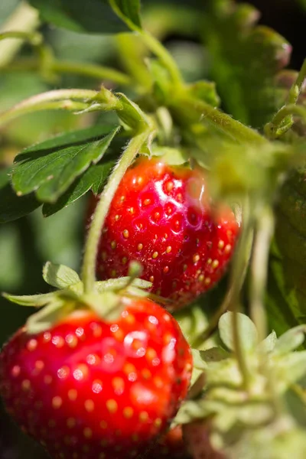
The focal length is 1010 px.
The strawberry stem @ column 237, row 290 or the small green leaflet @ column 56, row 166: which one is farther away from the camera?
Measured from the camera, the farther of the strawberry stem @ column 237, row 290 and the small green leaflet @ column 56, row 166 is the small green leaflet.
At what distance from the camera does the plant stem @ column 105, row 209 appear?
In camera coordinates, the plant stem @ column 105, row 209 has a depth of 18.6 cm.
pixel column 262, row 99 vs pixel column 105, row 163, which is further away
Ranking pixel column 262, row 99 and pixel column 105, row 163 by depth, the farther comes out as pixel column 262, row 99.
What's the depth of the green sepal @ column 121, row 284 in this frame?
Relative to the camera, the green sepal @ column 121, row 284 sits at a depth of 19.1 cm.
